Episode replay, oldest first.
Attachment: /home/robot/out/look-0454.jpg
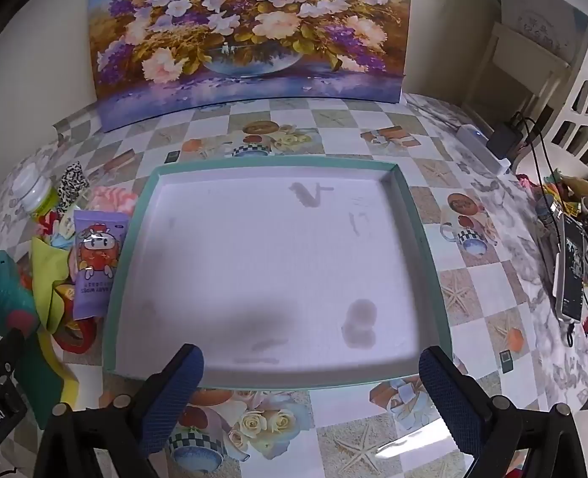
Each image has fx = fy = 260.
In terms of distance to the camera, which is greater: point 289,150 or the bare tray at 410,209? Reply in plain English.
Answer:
Point 289,150 lies farther out.
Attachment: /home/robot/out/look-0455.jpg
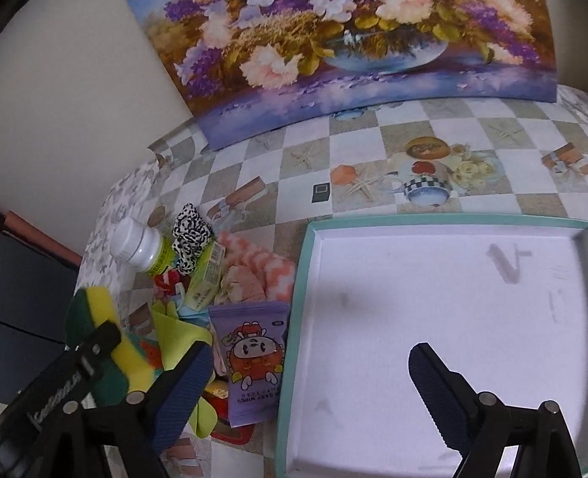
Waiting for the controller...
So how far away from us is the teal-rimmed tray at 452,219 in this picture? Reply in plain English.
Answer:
0.189 meters.
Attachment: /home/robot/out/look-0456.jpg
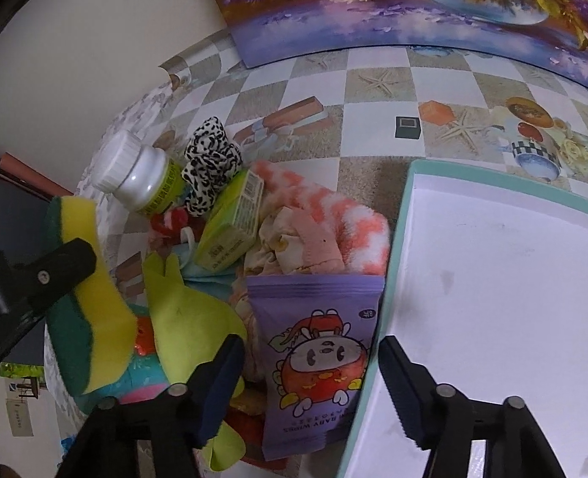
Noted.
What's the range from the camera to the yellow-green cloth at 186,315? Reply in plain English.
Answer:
Close to 0.158 meters.
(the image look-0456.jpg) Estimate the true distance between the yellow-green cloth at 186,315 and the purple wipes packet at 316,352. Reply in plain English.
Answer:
0.099 meters or so.
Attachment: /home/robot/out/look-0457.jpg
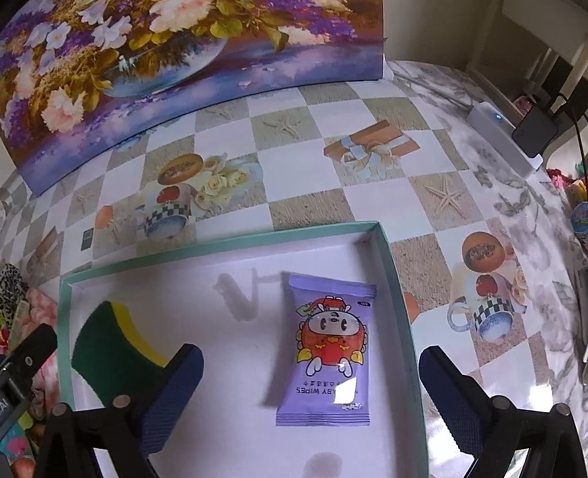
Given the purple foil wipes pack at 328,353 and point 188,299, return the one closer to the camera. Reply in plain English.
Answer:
The purple foil wipes pack at 328,353 is closer.
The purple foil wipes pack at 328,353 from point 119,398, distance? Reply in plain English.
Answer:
Roughly 0.122 meters in a straight line.
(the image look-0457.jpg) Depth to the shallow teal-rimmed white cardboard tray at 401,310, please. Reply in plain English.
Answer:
0.152 meters from the camera.
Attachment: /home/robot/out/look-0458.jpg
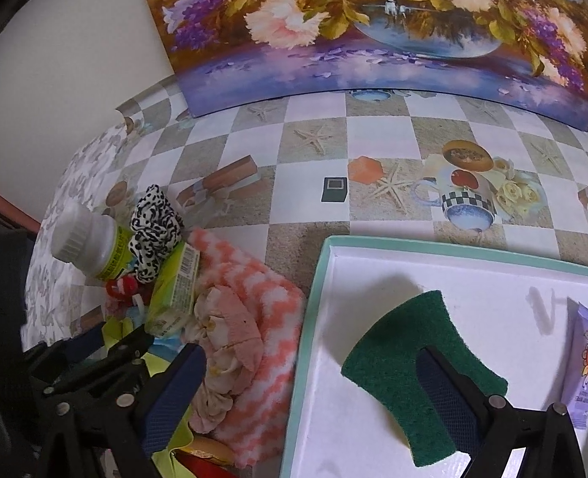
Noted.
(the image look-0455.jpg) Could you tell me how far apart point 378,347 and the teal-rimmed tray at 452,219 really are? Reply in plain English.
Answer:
About 0.124 meters.
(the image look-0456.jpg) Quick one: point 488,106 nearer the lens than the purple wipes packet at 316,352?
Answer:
no
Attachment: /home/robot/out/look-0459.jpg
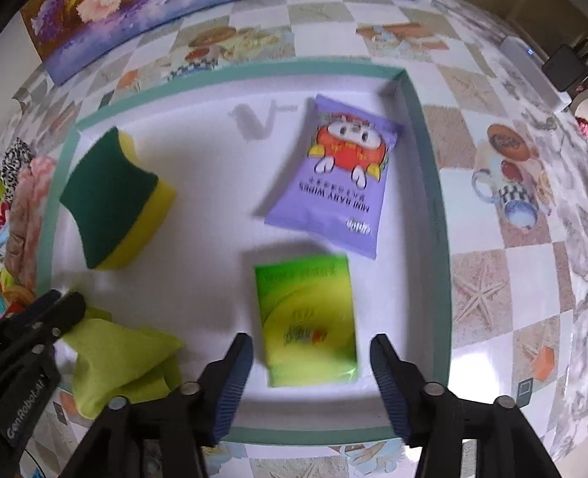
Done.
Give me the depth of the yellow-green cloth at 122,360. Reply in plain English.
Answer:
0.111 meters or so.
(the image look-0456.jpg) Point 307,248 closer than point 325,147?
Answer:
yes
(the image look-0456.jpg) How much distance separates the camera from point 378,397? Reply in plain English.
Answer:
It's 0.126 meters away.
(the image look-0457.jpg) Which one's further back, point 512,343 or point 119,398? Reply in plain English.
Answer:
That would be point 512,343.
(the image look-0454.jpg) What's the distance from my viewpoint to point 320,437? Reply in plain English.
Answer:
Roughly 0.159 meters.
